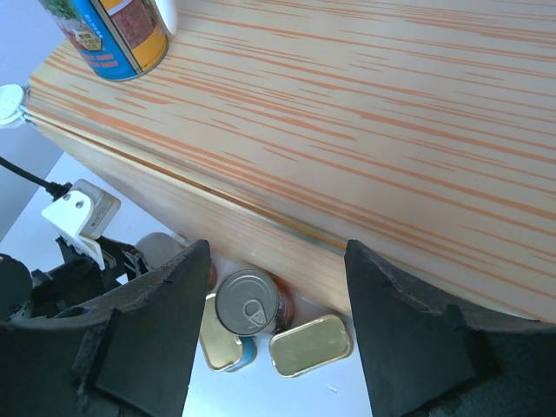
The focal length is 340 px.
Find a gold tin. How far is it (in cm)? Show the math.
Position in the image: (300, 349)
Edge pixels: (271, 361), (347, 331)
Size in pixels = sqrt((347 - 271)^2 + (361 - 331)^2) = 82 px
Physical size: about 9.7 cm
Distance from the camera = focal length * physical size / size in pixels = 340 * 9.7 / 82 = 40.2 cm
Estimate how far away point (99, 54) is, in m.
0.234
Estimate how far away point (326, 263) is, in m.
0.213
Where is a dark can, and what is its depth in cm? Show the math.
Position in the image: (254, 304)
Edge pixels: (216, 305), (291, 298)
Size in pixels = sqrt((291 - 216)^2 + (305 - 298)^2) = 75 px
Physical size: about 9.2 cm
Distance from the camera = focal length * physical size / size in pixels = 340 * 9.2 / 75 = 41.7 cm
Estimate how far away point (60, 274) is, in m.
0.307
